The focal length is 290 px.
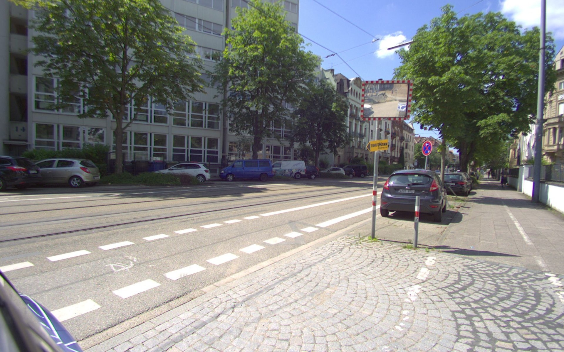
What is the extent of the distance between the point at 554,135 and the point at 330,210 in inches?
2023

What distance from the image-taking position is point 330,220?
8.44m

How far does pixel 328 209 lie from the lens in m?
10.5

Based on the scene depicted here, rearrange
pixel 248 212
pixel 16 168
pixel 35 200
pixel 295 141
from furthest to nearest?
pixel 295 141
pixel 16 168
pixel 35 200
pixel 248 212

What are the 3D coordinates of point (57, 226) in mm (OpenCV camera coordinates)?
(-4742, 1079, 6305)

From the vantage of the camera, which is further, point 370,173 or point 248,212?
point 370,173

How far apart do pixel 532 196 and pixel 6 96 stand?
3717cm

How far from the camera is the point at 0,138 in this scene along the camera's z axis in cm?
2223

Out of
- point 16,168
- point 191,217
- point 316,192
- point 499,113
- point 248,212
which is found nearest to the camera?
point 191,217

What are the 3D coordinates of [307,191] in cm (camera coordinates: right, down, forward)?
(190, 101, 1849)

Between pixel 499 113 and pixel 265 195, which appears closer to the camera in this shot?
pixel 265 195

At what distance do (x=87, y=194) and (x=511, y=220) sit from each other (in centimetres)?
1600

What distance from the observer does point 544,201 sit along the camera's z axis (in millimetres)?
13410

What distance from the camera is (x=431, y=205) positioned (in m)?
7.96

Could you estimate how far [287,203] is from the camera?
1211 centimetres

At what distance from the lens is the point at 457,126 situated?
15.3m

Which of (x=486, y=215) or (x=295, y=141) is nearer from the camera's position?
(x=486, y=215)

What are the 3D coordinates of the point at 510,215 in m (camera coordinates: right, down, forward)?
(8.03, 1.35, 10.09)

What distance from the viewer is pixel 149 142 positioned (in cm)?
2959

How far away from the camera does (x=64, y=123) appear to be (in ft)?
81.4

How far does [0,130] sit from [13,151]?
7.71 ft

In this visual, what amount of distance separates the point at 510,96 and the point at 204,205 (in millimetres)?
26812

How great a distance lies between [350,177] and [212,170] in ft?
70.6
